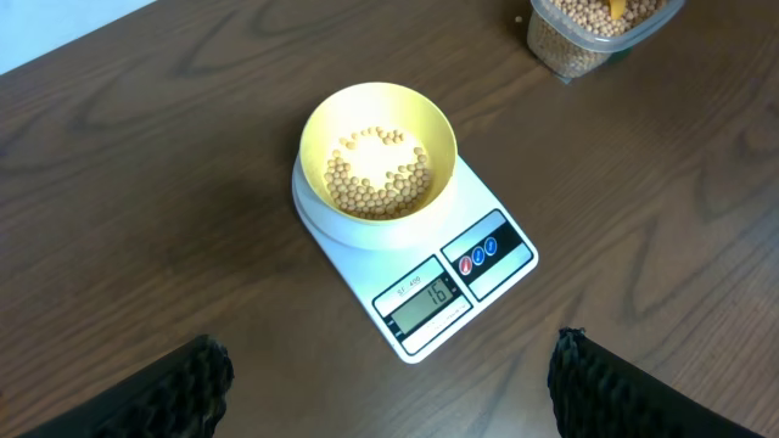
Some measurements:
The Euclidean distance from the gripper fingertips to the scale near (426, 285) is 0.24 m.
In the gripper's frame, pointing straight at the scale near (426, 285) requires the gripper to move down.
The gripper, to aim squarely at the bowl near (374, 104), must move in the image up.
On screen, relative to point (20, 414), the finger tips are higher.
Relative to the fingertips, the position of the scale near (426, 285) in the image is higher.
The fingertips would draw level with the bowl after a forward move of 0.27 m.
